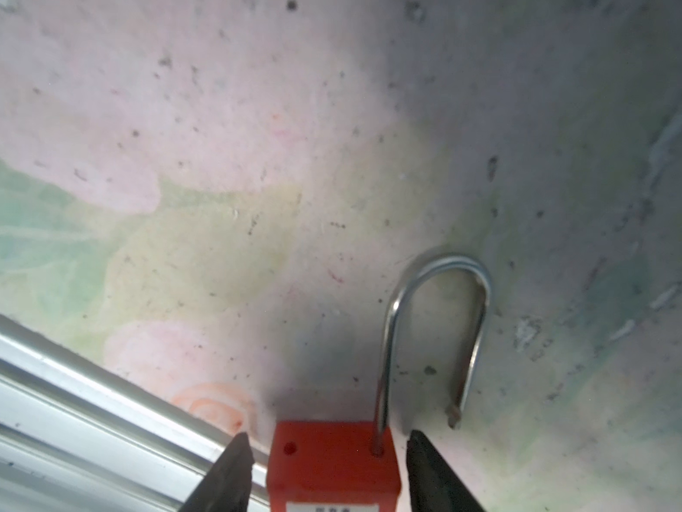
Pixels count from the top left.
Treated as a south-up map, would the shackle at column 425, row 267 lie to the north of the red padlock at column 332, row 462?
no

Scanning this photo from bottom to top, which of the red padlock at column 332, row 462 or the shackle at column 425, row 267 do you reach last?
the shackle

